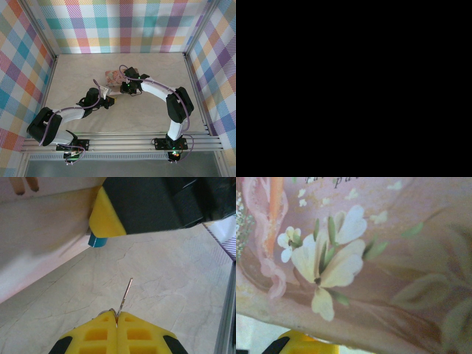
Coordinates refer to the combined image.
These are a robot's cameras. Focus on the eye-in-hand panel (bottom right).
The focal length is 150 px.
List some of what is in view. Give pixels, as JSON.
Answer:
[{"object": "tin", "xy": [383, 243]}]

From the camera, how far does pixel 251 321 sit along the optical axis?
1.041 feet

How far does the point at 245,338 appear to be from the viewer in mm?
343

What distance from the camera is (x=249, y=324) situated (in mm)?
322

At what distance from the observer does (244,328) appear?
33.6 cm

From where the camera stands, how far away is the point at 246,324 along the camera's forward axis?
0.33 m
